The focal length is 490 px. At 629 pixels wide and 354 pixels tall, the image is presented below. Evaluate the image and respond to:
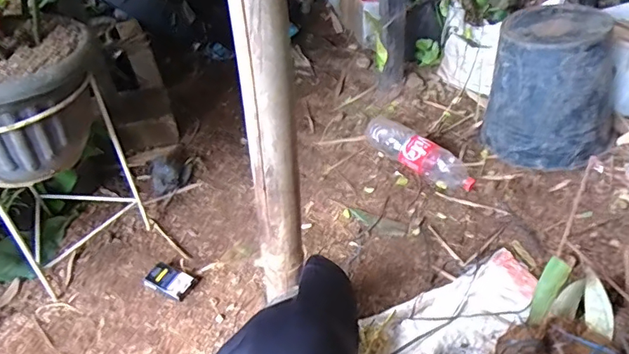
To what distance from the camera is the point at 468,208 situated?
1160mm

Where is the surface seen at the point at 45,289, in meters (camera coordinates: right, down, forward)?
(-0.564, 0.236, 1.029)

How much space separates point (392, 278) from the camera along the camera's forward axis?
1.017m

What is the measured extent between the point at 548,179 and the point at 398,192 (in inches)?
14.82

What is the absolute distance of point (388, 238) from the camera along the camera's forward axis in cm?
110.7

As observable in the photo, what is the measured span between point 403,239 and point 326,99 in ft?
2.126

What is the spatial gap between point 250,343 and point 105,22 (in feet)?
5.634

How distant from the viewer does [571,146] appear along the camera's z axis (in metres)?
1.185

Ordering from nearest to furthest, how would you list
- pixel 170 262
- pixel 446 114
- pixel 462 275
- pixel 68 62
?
pixel 68 62
pixel 462 275
pixel 170 262
pixel 446 114

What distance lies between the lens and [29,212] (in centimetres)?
112.1

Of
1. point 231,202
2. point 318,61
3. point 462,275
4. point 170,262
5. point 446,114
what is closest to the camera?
point 462,275

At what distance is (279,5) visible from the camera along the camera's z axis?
0.509 meters

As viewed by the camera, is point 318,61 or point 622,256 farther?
point 318,61

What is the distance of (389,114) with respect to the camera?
4.973ft

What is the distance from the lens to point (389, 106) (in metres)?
1.515

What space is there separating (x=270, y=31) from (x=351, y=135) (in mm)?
953

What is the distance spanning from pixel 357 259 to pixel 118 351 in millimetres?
507

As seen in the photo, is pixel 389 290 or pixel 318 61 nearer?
pixel 389 290

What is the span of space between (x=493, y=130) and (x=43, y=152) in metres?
1.053

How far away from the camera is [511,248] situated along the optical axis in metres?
1.048

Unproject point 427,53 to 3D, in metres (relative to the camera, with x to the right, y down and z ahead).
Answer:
(0.378, -0.412, 1.629)

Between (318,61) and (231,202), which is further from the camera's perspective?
(318,61)

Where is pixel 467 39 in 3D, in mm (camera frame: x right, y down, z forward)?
(454, -407, 1447)
